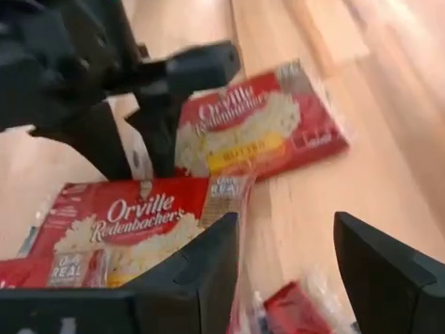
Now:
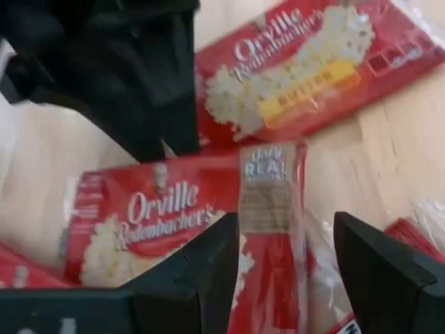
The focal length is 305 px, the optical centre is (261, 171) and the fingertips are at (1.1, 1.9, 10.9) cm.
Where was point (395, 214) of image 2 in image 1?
[289, 277]
